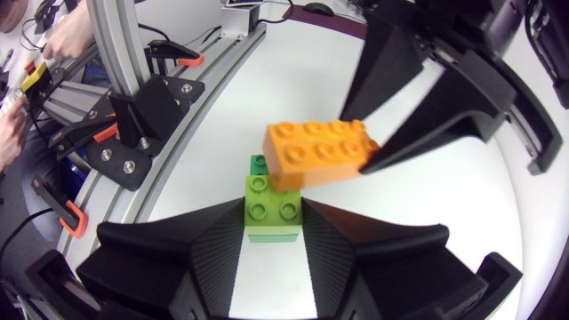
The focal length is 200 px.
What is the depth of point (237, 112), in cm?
27.7
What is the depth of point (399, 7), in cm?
7.8
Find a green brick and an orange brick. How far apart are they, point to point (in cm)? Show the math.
Green brick: pixel (273, 209), depth ~ 11.1 cm
Orange brick: pixel (316, 152), depth ~ 10.1 cm
Offset in the image plane ~ 3.9 cm
Depth offset = 11.1 - 10.1 = 1.0 cm
Straight-line distance = sqrt(offset in the image plane**2 + depth offset**2) = sqrt(3.9**2 + 1.0**2) = 4.0 cm
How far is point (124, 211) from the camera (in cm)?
13.8
